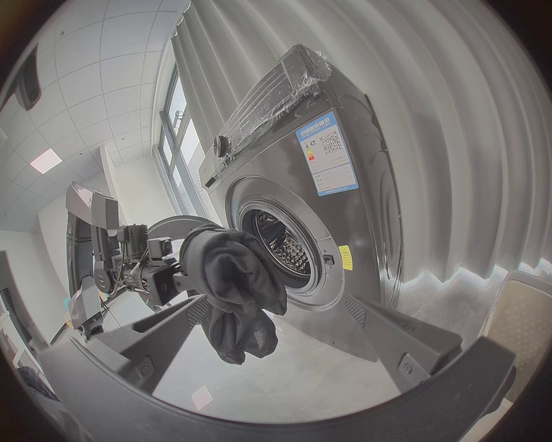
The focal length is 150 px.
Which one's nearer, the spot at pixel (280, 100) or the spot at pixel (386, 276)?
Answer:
spot at pixel (280, 100)
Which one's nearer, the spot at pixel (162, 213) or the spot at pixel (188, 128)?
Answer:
spot at pixel (188, 128)
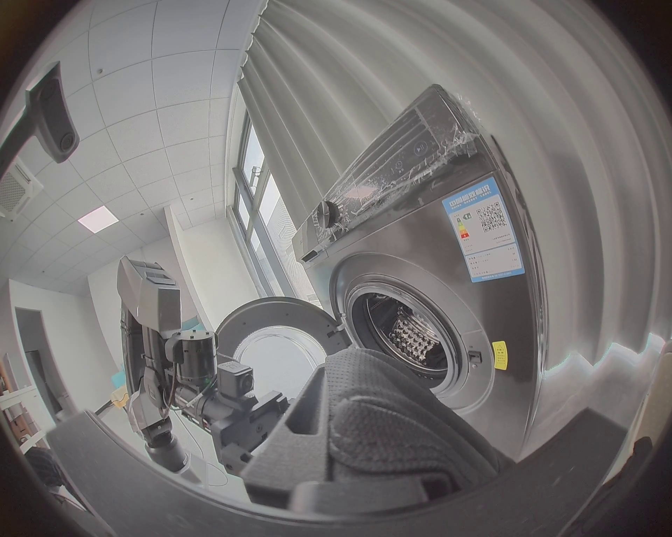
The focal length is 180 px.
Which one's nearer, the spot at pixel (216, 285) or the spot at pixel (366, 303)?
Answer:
spot at pixel (366, 303)
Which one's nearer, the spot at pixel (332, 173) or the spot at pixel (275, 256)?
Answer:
spot at pixel (332, 173)
